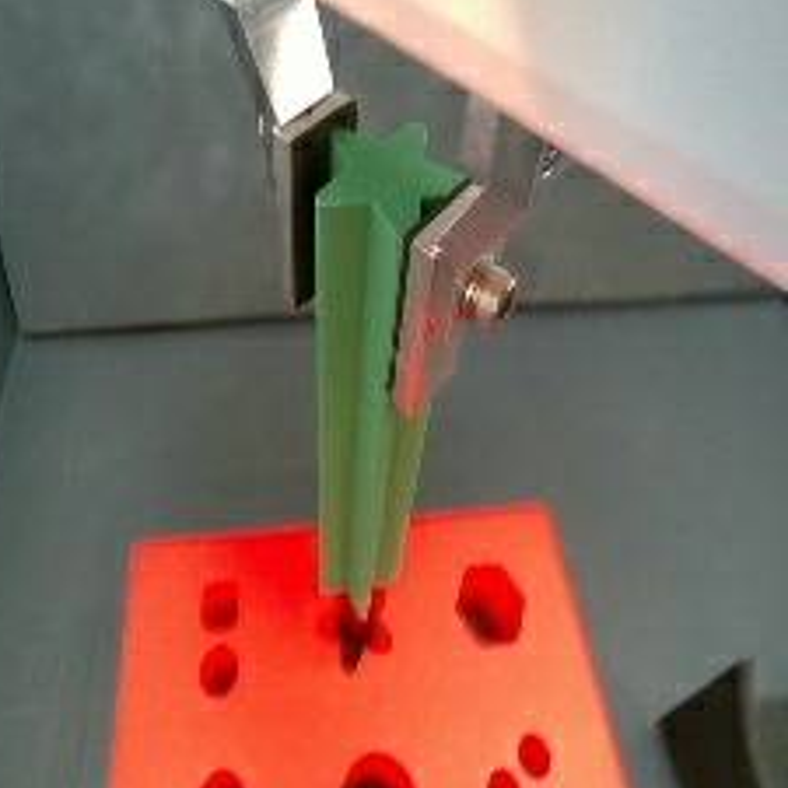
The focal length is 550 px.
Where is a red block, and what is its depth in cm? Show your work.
Location: (474, 702)
Opposite edges: (120, 693), (600, 693)
Apparent size = 600 - 120 = 480 px
Real size ~ 23.0 cm
Distance = focal length * real size / apparent size = 550 * 23.0 / 480 = 26.4 cm
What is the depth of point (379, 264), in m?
0.124
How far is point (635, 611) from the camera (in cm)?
33.7
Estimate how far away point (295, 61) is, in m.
0.121
